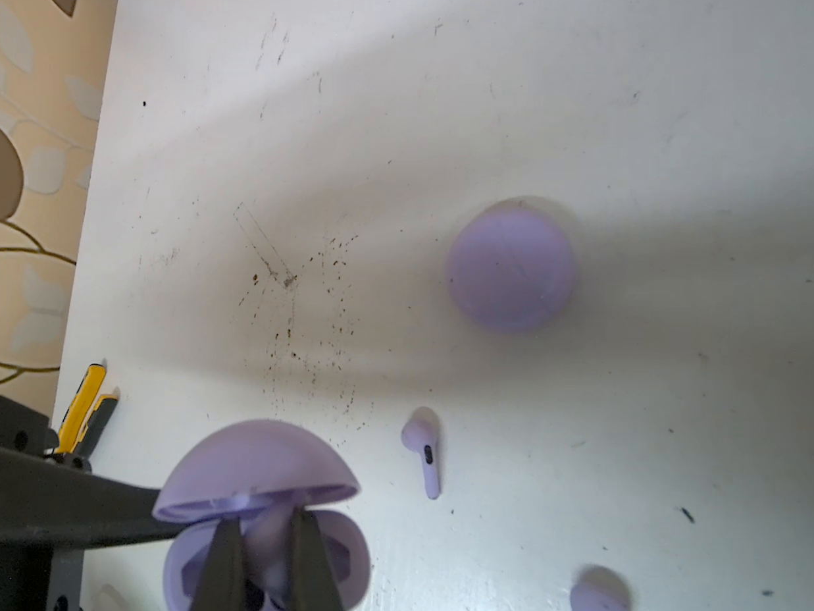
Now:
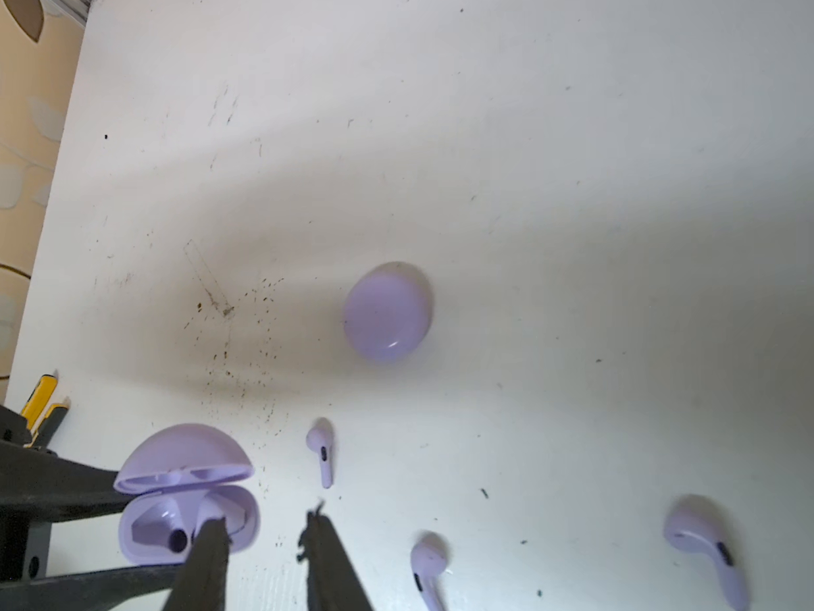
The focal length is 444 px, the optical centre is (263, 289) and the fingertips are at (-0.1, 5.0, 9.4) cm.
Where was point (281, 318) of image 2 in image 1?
[357, 284]
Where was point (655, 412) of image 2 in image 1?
out of view
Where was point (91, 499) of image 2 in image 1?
[123, 530]
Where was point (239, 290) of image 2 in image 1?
[303, 254]
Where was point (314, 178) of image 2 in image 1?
[393, 106]
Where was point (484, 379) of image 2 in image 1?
[669, 350]
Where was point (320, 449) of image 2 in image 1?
[423, 448]
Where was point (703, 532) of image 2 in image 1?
out of view
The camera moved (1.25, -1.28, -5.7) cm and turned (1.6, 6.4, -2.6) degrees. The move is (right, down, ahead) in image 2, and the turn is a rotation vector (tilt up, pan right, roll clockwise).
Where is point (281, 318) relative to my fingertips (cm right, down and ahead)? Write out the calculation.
In image 1: (357, 284)
Lens distortion: small
Without the rotation = (357, 284) rotated by (-1.6, -6.4, 2.6) degrees = (306, 299)
Disparity in x = 306 - 281 = 25 px
Pixels from centre = 306 - 263 = 43 px
Depth = (focal length * move right - pixels from centre * move ahead) / disparity = (444 * 1.25 - 43 * (-5.7)) / 25 = (555 - (-245.1)) / 25 = 800.1 / 25 = 32.0 cm
Right of the camera = (x - centre x) * depth / focal length = (281 - 263) * 32.0 / 444 = 1.3 cm
Down from the camera = (y - centre y) * depth / focal length = (318 - 289) * 32.0 / 444 = 2.1 cm
From the fingertips = (right, down, depth) - fingertips = (1.3, 2.1, 32.0) - (-0.1, 5.0, 9.4) = (1.4, -2.9, 22.6) cm
Between the fingers? no
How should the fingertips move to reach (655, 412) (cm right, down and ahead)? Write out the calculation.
In image 1: out of view, so can't triangulate
Depth by eye ~ 18.9 cm
Right of the camera ~ 16.7 cm
Down from the camera ~ 4.9 cm
From the fingertips = (right, down, depth) - fingertips = (16.7, 4.9, 18.9) - (-0.1, 5.0, 9.4) = (16.8, -0.1, 9.5) cm
Between the fingers? no
